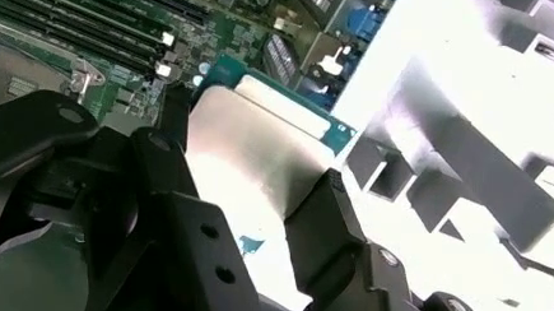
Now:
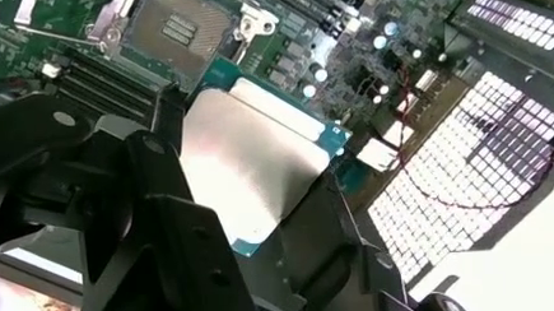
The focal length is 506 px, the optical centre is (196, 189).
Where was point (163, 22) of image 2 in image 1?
[7, 84]
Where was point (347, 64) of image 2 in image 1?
hidden
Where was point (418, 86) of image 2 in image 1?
hidden
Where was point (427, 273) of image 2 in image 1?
hidden
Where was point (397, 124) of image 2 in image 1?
hidden
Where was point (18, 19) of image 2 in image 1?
out of view
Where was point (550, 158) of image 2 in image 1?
hidden
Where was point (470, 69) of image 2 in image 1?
hidden
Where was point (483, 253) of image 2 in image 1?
hidden
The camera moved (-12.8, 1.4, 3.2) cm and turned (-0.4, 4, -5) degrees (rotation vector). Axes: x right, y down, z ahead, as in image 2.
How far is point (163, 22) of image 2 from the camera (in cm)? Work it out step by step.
Same point in image 1: (7, 84)
Lens distortion: small
With the camera's turn undone = (7, 84) rotated by (0.4, -4, 5) degrees = (-24, 59)
Shift in x = -24 - 163 = -187 px
Pixels from centre = -24 - 196 = -220 px
Depth = (focal length * move right - pixels from centre * move ahead) / shift = (506 * (-12.8) - (-220) * 3.2) / (-187) = (-6476.8 - (-704)) / (-187) = -5772.8 / (-187) = 30.9 cm
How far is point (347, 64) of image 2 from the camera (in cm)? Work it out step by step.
Same point in image 1: hidden, so can't triangulate
Depth ≈ 32.2 cm
